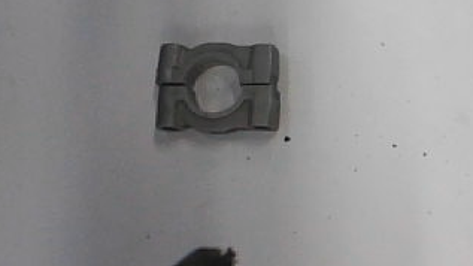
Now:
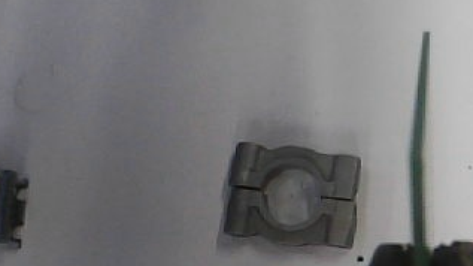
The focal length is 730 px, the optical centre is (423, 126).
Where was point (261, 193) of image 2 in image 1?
[188, 88]
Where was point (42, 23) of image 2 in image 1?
out of view
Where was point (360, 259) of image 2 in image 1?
[287, 139]
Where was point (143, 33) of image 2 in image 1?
out of view
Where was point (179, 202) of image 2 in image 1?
[116, 107]
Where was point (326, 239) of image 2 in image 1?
[249, 122]
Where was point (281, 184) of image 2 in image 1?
[207, 81]
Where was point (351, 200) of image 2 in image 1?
[270, 85]
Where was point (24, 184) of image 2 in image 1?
out of view
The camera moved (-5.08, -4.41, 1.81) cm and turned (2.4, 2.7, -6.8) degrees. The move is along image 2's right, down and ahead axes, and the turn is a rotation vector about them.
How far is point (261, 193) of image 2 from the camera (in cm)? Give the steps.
Match in image 1: (188, 88)
Lens distortion: small
Without the rotation = (188, 88) rotated by (-2.4, -2.7, 6.8) degrees = (155, 88)
Disparity in x = 155 - 261 = -106 px
Pixels from centre = 155 - 423 = -268 px
Depth = (focal length * move right - pixels from centre * move ahead) / disparity = (730 * (-5.08) - (-268) * 1.81) / (-106) = (-3708.4 - (-485.08)) / (-106) = -3223.32 / (-106) = 30.4 cm
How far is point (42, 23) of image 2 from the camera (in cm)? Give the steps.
Match in image 1: out of view, so can't triangulate
Depth ≈ 33.0 cm
